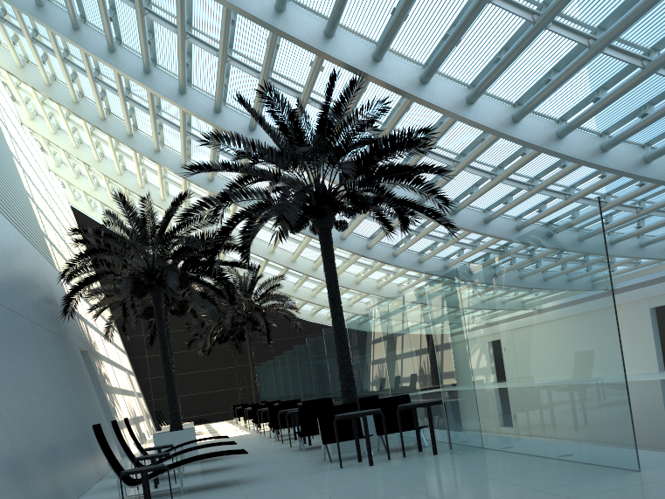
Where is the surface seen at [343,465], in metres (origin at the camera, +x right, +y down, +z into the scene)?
(0.16, 3.22, 11.11)

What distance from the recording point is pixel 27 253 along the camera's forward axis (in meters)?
17.8

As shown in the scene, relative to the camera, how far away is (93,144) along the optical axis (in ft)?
97.5

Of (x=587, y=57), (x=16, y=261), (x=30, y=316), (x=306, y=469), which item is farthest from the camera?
(x=16, y=261)

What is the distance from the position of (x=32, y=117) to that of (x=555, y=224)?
27478 mm

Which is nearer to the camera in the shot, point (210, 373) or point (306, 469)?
point (306, 469)

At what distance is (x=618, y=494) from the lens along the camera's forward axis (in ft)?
19.6

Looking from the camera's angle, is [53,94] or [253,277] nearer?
[53,94]

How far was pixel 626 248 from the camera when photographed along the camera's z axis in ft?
71.1

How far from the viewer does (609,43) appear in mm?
11765

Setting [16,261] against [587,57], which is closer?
[587,57]

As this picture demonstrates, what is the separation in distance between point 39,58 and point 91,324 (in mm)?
8724

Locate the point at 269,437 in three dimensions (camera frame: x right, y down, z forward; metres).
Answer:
(-1.77, 5.23, 20.89)

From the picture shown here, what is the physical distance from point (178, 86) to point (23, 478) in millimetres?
12974

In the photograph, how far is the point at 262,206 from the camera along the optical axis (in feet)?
47.9

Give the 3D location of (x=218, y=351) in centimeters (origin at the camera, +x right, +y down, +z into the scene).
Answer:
(-653, 584, 4344)

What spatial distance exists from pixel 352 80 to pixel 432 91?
4.94 feet

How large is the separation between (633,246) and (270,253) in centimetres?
1529

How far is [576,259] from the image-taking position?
7.77 metres

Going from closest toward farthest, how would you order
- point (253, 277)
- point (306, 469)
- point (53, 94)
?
point (306, 469) → point (53, 94) → point (253, 277)

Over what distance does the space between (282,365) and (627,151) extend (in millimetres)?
18025

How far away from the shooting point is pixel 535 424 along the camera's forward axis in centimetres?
895

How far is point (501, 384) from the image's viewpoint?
9861 mm
